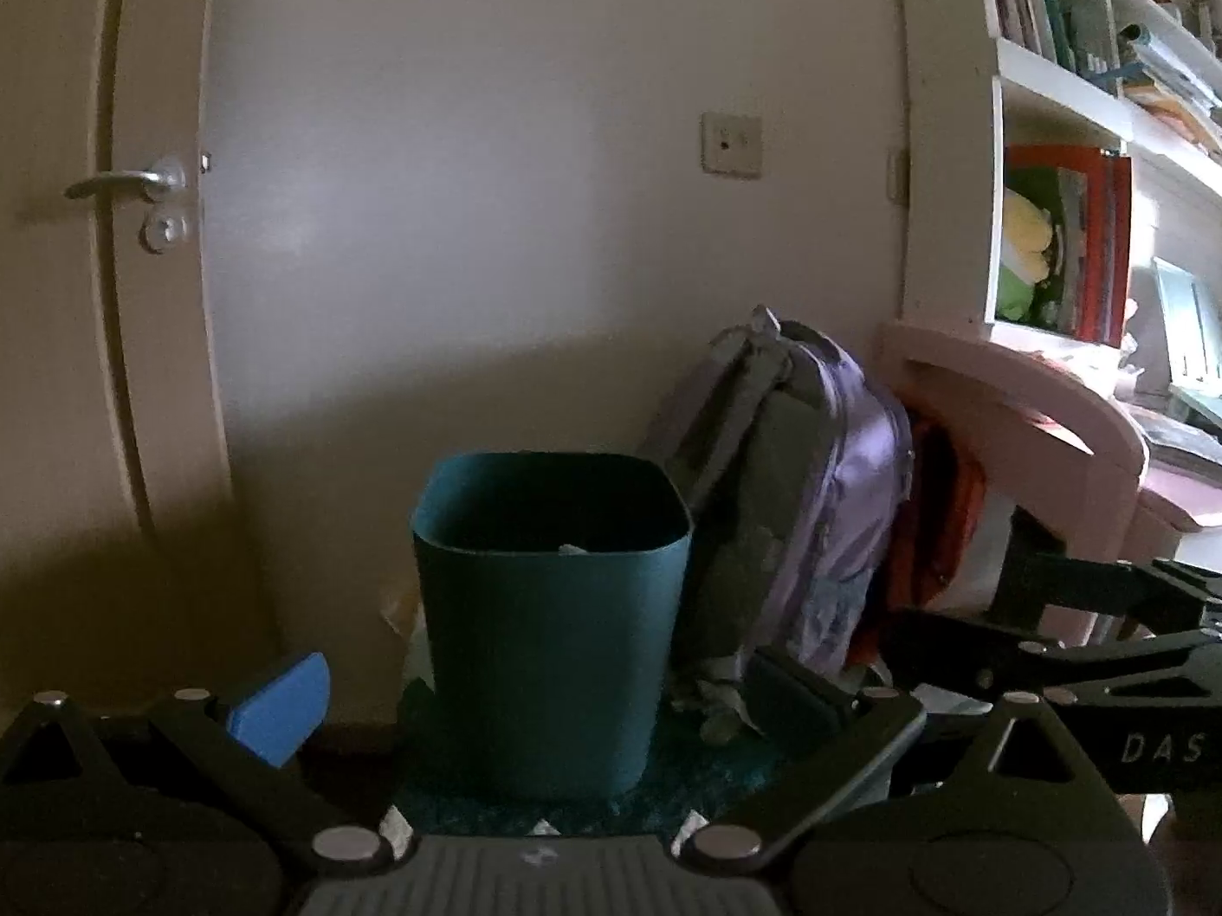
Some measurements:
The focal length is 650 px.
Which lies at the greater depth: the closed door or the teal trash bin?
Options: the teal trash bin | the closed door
the closed door
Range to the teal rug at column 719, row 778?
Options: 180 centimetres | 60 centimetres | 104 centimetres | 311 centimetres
60 centimetres
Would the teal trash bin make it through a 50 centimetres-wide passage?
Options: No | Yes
Yes
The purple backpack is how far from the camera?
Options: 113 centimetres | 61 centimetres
61 centimetres
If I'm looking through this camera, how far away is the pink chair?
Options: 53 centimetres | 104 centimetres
53 centimetres
